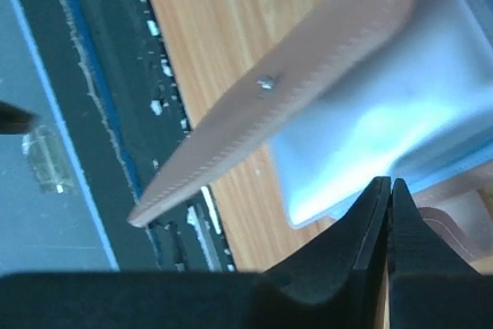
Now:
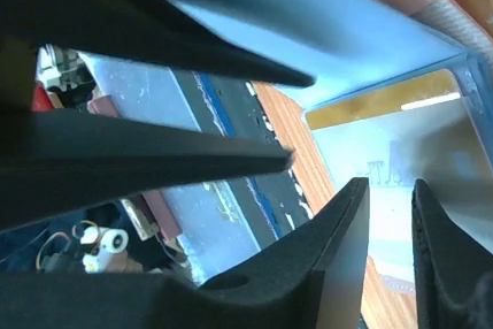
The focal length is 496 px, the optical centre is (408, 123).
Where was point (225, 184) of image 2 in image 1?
[65, 144]
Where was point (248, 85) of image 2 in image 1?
[150, 24]
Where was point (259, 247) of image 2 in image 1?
[97, 220]
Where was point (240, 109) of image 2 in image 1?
[126, 52]
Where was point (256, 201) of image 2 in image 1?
[119, 159]
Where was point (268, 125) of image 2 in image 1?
[167, 70]
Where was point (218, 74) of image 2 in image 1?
moved
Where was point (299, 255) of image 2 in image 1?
on the gripper
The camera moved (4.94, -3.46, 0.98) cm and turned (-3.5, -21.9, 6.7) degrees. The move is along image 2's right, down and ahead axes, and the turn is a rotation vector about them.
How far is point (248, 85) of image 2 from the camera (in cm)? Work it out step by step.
Same point in image 1: (150, 24)
Lens distortion: small
With the camera's turn undone = (150, 24) rotated by (3.5, 21.9, -6.7) degrees = (348, 22)
Disparity in x = 348 - 248 = 100 px
Pixels from centre = 348 - 408 = -60 px
Depth = (focal length * move right - pixels from centre * move ahead) / disparity = (496 * 4.94 - (-60) * 0.98) / 100 = (2450.24 - (-58.8)) / 100 = 2509.04 / 100 = 25.1 cm
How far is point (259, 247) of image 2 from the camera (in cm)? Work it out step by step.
Same point in image 1: (97, 220)
Lens distortion: small
With the camera's turn undone = (97, 220) rotated by (3.5, 21.9, -6.7) degrees = (330, 198)
Disparity in x = 330 - 259 = 71 px
Pixels from centre = 330 - 408 = -78 px
Depth = (focal length * move right - pixels from centre * move ahead) / disparity = (496 * 4.94 - (-78) * 0.98) / 71 = (2450.24 - (-76.44)) / 71 = 2526.68 / 71 = 35.6 cm
